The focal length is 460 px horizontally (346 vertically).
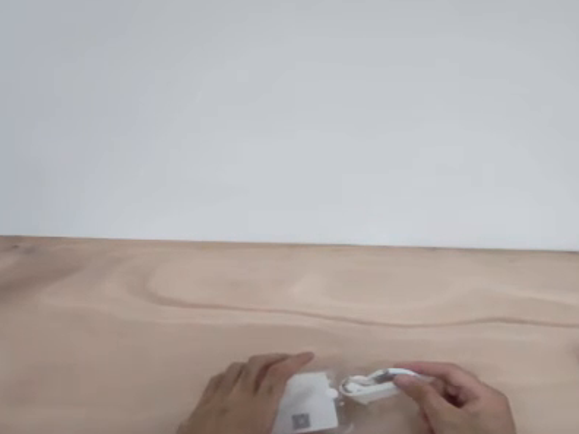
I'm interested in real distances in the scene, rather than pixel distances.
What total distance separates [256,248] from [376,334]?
0.280 metres

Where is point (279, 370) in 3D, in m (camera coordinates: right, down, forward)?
(-0.005, 0.163, 0.367)

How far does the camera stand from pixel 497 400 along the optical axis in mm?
335

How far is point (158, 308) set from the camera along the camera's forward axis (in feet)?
1.769

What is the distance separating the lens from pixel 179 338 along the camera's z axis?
0.494 metres

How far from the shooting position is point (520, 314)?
0.523 m

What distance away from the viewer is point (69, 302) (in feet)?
1.818

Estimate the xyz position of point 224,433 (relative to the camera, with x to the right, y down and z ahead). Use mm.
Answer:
(-44, 207, 335)

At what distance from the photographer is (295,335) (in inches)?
19.38

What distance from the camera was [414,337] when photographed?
0.487 meters

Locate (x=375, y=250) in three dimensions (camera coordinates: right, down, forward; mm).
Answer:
(136, 70, 695)

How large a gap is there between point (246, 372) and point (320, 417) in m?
0.081

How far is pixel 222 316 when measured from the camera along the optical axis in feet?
1.717

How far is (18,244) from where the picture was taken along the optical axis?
27.44 inches

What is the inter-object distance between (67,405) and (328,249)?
40.0cm
